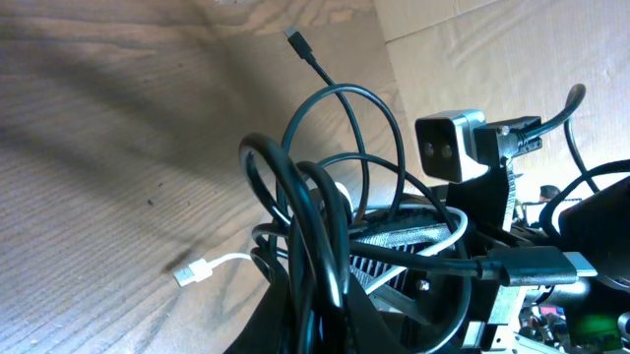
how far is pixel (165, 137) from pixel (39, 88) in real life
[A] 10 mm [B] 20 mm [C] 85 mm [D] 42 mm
C

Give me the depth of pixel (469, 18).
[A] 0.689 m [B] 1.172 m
A

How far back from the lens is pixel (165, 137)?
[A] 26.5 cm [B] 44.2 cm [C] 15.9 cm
A

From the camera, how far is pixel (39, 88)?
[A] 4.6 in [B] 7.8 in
B

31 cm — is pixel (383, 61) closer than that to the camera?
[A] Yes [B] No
B

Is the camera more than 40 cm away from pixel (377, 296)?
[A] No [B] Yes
A

